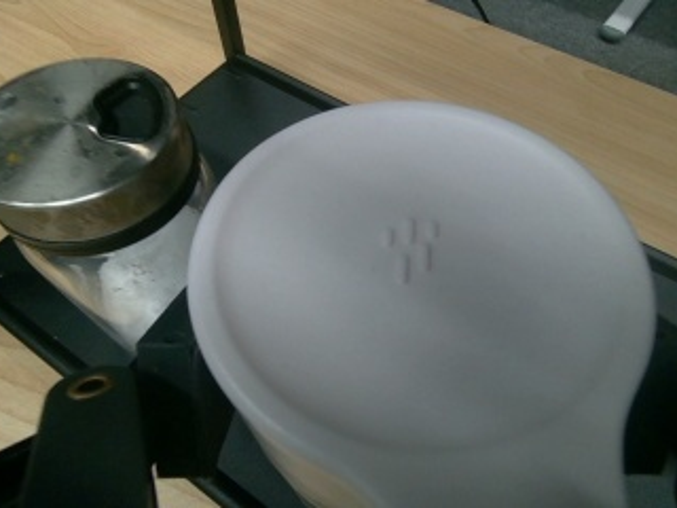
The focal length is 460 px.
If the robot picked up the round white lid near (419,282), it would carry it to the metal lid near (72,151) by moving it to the left in the frame.
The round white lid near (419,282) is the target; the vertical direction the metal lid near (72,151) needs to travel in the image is down.
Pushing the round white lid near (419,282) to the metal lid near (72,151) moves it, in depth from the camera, farther
